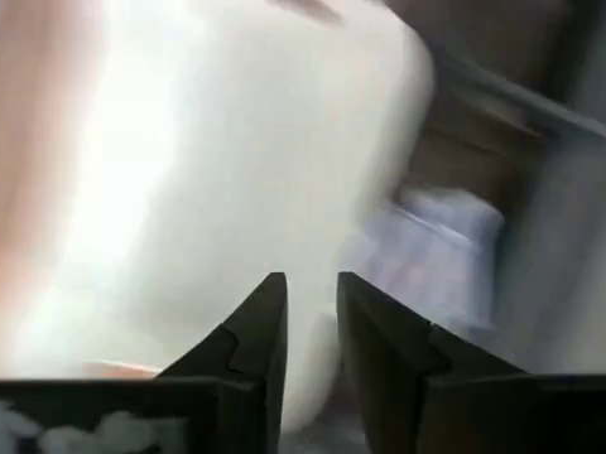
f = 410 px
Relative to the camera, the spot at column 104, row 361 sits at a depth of nine inches.
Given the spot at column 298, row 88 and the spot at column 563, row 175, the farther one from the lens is the spot at column 563, row 175.
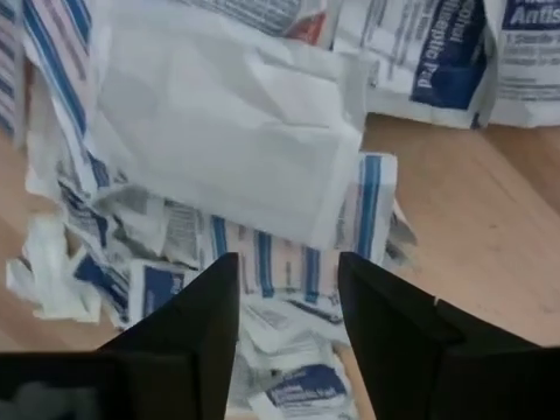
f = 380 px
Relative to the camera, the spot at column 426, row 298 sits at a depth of three inches.
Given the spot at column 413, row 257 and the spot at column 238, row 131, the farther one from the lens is the spot at column 413, row 257.
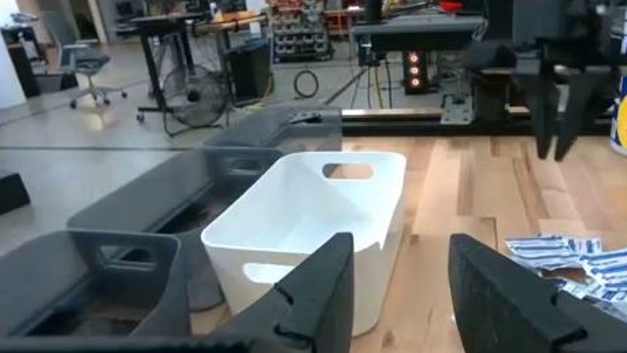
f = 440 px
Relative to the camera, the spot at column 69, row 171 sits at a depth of one hundred twenty-one inches.
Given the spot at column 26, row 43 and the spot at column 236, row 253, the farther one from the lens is the spot at column 26, row 43.
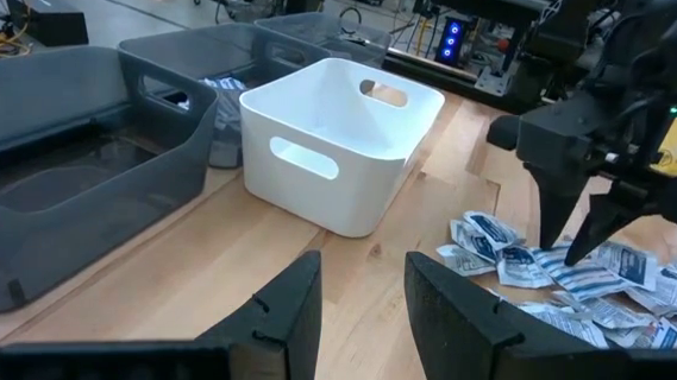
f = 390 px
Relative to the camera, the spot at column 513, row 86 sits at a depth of twenty-six inches.
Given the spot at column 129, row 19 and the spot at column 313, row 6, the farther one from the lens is the spot at column 313, row 6.
